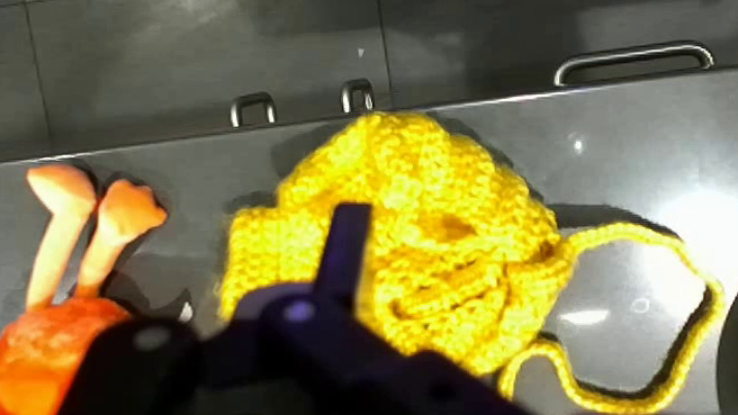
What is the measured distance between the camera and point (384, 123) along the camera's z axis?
0.40 m

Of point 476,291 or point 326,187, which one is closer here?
point 476,291

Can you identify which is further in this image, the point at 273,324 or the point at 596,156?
the point at 596,156

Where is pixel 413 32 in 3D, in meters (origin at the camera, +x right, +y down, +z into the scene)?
(0.074, -0.290, 1.343)

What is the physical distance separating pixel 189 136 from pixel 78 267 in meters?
0.10

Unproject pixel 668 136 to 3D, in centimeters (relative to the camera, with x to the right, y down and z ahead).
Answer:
(15.6, -3.7, 41.6)

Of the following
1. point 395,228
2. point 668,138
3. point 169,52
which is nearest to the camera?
point 395,228

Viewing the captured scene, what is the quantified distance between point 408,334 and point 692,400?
0.17 metres

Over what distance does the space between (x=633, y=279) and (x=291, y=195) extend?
0.18 meters

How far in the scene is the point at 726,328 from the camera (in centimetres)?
42.8

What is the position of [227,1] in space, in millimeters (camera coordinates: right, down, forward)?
(-234, -346, 1390)

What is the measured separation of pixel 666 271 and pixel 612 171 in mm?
61

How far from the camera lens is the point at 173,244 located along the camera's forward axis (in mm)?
480

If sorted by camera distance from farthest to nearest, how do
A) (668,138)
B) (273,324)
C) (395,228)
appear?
1. (668,138)
2. (395,228)
3. (273,324)

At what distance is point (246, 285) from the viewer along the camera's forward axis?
431mm

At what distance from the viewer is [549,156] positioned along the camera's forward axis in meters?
0.43

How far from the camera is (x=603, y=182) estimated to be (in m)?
0.43

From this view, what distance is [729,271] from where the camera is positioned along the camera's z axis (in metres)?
0.42

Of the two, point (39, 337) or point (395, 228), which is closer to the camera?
point (395, 228)

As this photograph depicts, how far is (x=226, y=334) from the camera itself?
0.398 feet

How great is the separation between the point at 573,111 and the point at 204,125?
3.573 feet

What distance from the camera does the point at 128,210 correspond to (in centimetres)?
45.8

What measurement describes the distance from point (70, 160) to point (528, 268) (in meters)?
0.27
